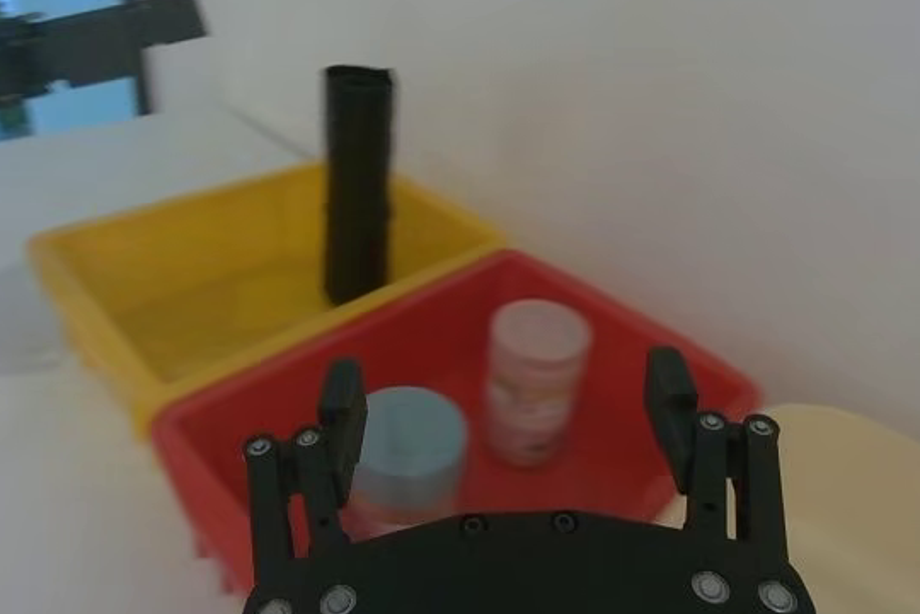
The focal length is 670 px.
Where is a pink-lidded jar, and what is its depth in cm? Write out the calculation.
Position in the image: (540, 340)
Opposite edges: (519, 465), (546, 300)
Size in the image = √((546 − 519)² + (465 − 300)²) = 167 px
Real size ≈ 8.8 cm
Distance from the camera = focal length × real size ÷ size in the image = 670 × 8.8 ÷ 167 = 35.3 cm
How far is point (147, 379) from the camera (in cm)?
29.9
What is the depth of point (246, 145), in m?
0.674
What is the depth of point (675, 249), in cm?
41.9
